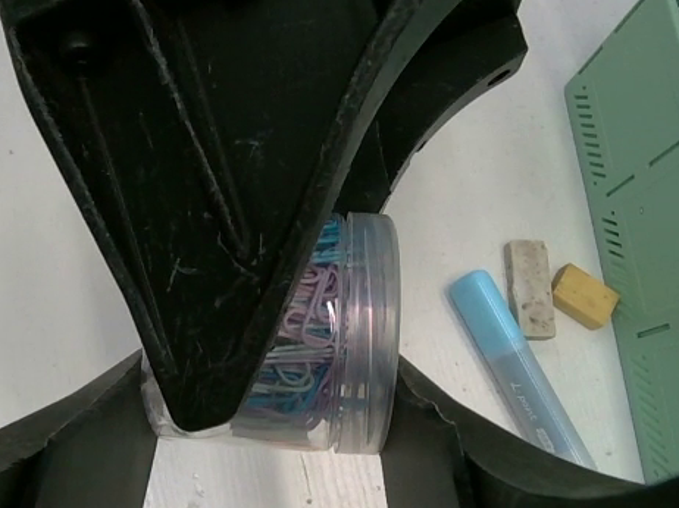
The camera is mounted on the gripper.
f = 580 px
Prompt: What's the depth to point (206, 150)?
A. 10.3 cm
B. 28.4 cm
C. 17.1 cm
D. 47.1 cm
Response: A. 10.3 cm

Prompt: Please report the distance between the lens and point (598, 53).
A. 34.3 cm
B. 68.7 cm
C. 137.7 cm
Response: A. 34.3 cm

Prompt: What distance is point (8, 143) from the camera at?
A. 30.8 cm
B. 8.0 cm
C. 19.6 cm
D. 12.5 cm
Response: A. 30.8 cm

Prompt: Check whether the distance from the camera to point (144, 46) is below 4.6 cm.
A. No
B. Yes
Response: A. No

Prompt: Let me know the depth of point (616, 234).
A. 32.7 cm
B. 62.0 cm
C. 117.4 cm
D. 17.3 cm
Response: A. 32.7 cm

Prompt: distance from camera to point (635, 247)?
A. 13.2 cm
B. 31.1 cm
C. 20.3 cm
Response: B. 31.1 cm

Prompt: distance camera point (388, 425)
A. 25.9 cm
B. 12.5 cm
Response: B. 12.5 cm

